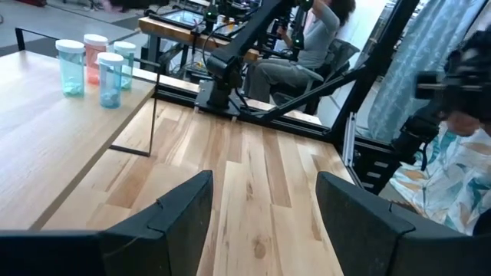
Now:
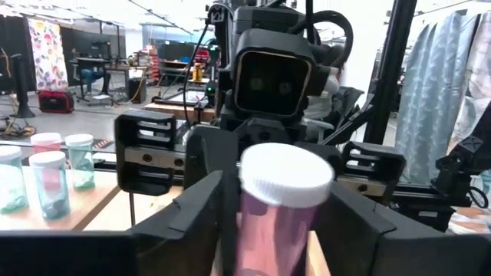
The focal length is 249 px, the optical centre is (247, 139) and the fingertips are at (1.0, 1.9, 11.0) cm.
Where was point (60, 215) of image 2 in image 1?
[114, 106]
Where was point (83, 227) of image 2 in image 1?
[129, 121]
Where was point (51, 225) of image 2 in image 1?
[108, 112]
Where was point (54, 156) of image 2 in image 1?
[115, 58]
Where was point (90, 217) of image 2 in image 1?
[134, 112]
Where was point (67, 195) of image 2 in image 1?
[119, 92]
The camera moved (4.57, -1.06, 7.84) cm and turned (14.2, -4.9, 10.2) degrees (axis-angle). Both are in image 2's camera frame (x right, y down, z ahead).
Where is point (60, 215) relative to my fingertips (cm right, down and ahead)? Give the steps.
Same point in image 1: (114, 106)
Lens distortion: small
With the camera's turn undone = (114, 106) rotated by (-14.2, 4.9, -10.2) degrees = (141, 189)
Parallax in x = 141 - 60 = 81 px
Pixels from centre = 141 - 247 = -106 px
Depth = (focal length × move right - pixels from centre × move ahead) / parallax = (249 × 4.57 - (-106) × 7.84) / 81 = (1137.93 - (-831.04)) / 81 = 1968.97 / 81 = 24.3 cm
Right of the camera ≈ -18.4 cm
Down from the camera ≈ 7.4 cm
Offset = (right, down, depth) - fingertips = (-18.4, 7.4, 24.3) - (1.0, 1.9, 11.0) = (-19.4, 5.5, 13.3) cm
Would the fingertips close on that exact spot? no
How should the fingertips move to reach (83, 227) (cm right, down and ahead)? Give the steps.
Same point in image 1: (129, 121)
Lens distortion: small
With the camera's turn undone = (129, 121) rotated by (-14.2, 4.9, -10.2) degrees = (156, 202)
Parallax in x = 156 - 83 = 73 px
Pixels from centre = 156 - 247 = -91 px
Depth = (focal length × move right - pixels from centre × move ahead) / parallax = (249 × 4.57 - (-91) × 7.84) / 73 = (1137.93 - (-713.44)) / 73 = 1851.37 / 73 = 25.4 cm
Right of the camera ≈ -17.0 cm
Down from the camera ≈ 9.0 cm
Offset = (right, down, depth) - fingertips = (-17.0, 9.0, 25.4) - (1.0, 1.9, 11.0) = (-18.0, 7.1, 14.4) cm
Would the fingertips close on that exact spot? no
